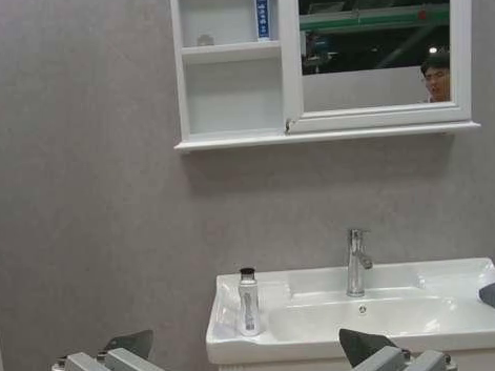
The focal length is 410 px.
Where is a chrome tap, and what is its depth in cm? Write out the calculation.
Pixel: (357, 259)
Endpoints: (359, 297), (360, 229)
Apparent size = sqrt((360 - 359)**2 + (297 - 229)**2) = 68 px
True size ~ 19.4 cm
Depth = focal length * true size / apparent size = 410 * 19.4 / 68 = 117.0 cm
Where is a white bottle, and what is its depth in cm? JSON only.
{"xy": [248, 289], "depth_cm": 90.3}
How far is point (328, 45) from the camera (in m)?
1.08
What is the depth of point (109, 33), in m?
1.17
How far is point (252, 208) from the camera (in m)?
1.23
